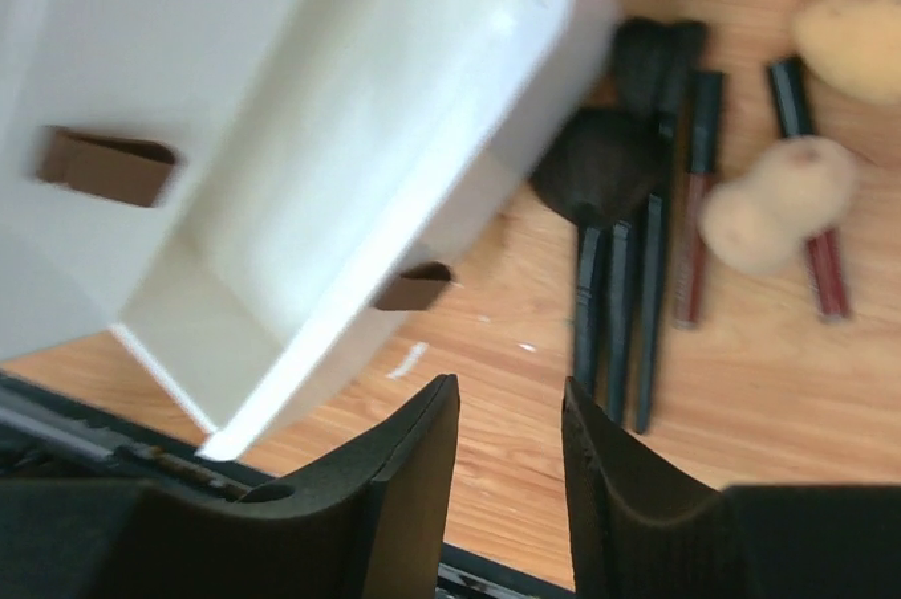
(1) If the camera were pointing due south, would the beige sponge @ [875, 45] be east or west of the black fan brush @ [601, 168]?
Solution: west
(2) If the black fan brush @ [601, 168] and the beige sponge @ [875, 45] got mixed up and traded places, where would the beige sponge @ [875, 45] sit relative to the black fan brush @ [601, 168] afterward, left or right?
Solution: left
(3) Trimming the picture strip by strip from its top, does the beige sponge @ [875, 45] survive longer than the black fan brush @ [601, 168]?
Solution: no
